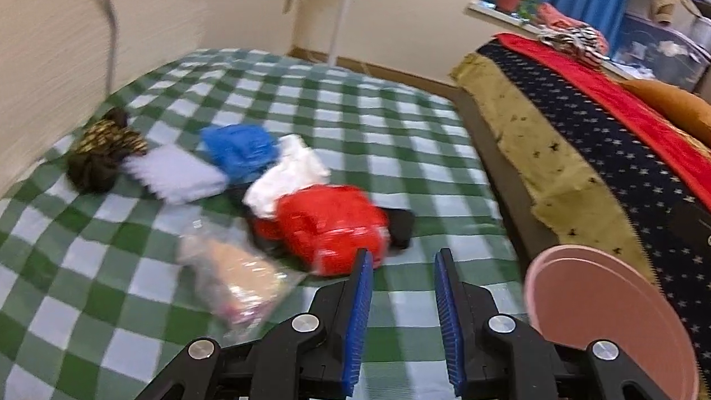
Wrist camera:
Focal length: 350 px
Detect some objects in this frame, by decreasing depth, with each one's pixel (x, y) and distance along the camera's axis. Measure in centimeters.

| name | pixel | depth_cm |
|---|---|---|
| white fluffy cloth | [298, 167] | 28.0 |
| blue plastic bag | [243, 152] | 26.6 |
| white fluffy cloth | [172, 173] | 23.5 |
| red plastic bag | [325, 226] | 22.7 |
| clear plastic bag | [242, 286] | 17.9 |

